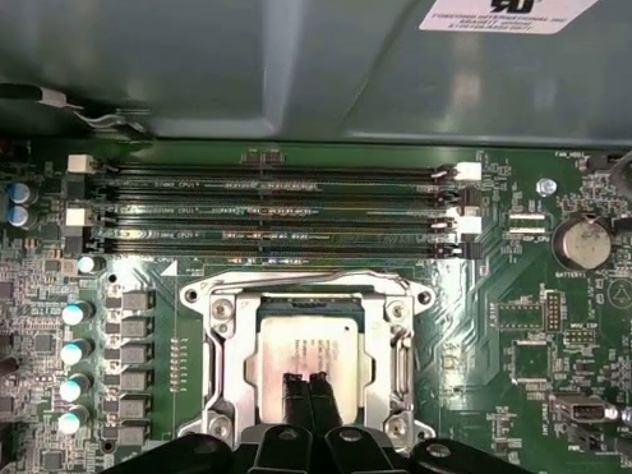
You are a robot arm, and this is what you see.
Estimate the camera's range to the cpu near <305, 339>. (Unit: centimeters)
20.1cm
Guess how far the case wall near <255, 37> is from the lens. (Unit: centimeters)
11.9cm
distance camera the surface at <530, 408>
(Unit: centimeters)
21.7cm
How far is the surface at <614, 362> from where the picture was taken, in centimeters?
22.2cm
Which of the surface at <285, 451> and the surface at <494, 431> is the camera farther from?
the surface at <494, 431>
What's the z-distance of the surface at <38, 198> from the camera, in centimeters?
19.9cm
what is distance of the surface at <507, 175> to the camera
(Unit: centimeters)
22.0cm
